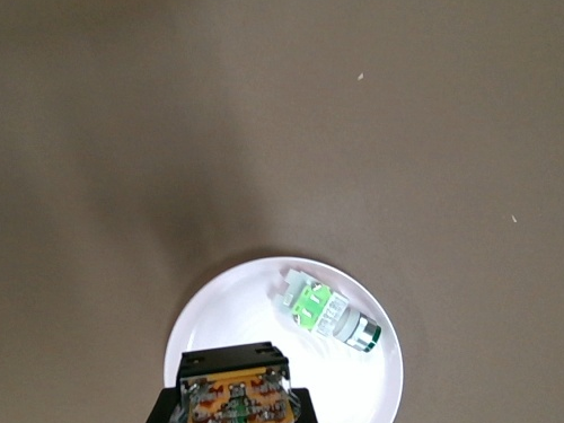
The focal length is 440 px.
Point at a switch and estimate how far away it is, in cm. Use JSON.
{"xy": [314, 306], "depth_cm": 31.8}
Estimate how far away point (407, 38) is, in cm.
34.0
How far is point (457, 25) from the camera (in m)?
0.339
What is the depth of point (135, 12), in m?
0.339
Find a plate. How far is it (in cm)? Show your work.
Pixel: (352, 397)
Opposite edges: (185, 305), (403, 376)
Apparent size = √((403 - 185)² + (376 - 305)²) = 229 px
Actual size ≈ 17.8 cm
Depth = focal length · actual size / apparent size = 440 · 17.8 / 229 = 34.2 cm
